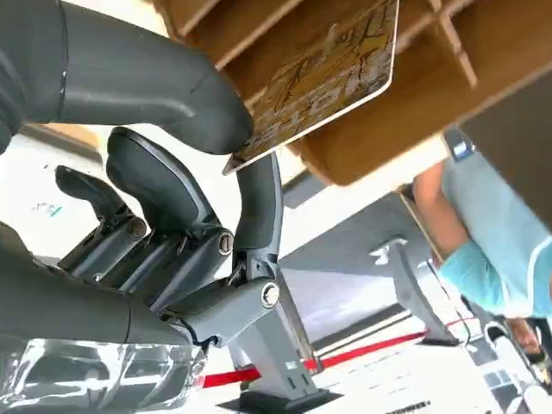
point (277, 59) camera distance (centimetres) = 19.6
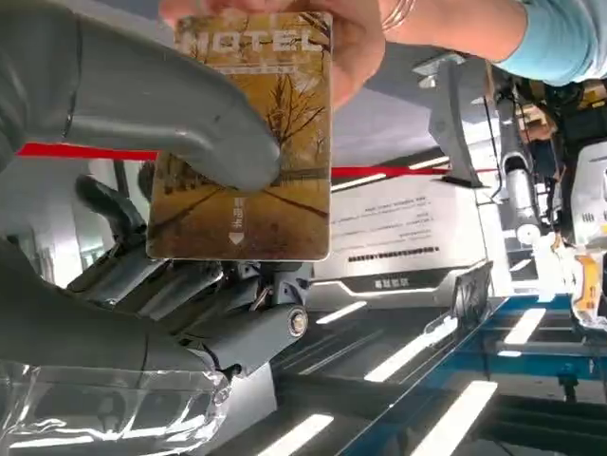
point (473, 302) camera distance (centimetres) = 307.9
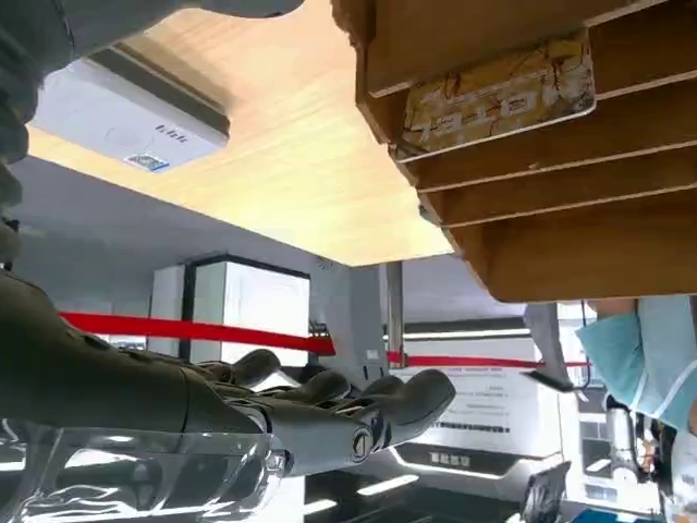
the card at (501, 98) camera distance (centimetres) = 13.5
